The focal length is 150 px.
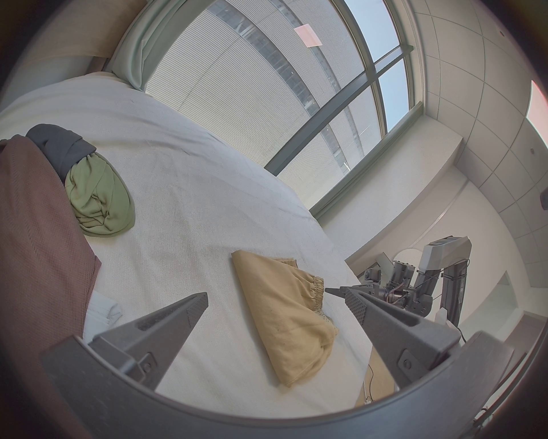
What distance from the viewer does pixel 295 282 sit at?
32.9 centimetres

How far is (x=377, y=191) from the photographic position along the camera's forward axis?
175.5 cm

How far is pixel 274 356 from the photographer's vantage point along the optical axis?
170 millimetres

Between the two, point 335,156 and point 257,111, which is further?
point 335,156

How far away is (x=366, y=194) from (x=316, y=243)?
5.071 feet

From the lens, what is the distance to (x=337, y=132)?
145.0 cm

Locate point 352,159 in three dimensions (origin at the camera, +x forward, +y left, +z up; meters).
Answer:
(1.874, -1.120, 0.850)

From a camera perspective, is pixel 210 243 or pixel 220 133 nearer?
pixel 210 243

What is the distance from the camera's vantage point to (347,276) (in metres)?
0.83

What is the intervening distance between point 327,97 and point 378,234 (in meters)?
1.73

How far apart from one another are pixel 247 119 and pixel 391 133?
2.02 m

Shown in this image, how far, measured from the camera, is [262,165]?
1.48 metres

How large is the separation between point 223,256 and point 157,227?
13.2 cm

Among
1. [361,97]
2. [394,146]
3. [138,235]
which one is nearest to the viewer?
[138,235]

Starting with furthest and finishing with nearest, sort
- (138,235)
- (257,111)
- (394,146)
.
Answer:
(394,146) > (257,111) > (138,235)

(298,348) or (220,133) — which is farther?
(220,133)

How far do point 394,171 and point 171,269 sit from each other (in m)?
2.45

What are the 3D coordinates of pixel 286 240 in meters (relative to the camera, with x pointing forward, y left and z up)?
(0.543, -0.048, -0.077)

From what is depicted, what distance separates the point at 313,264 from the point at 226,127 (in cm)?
115.4

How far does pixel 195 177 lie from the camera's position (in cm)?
38.5

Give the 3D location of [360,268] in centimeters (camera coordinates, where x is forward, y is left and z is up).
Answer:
(211.3, -140.0, -78.6)

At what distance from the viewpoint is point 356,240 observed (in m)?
1.82

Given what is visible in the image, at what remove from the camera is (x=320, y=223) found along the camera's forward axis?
2137mm
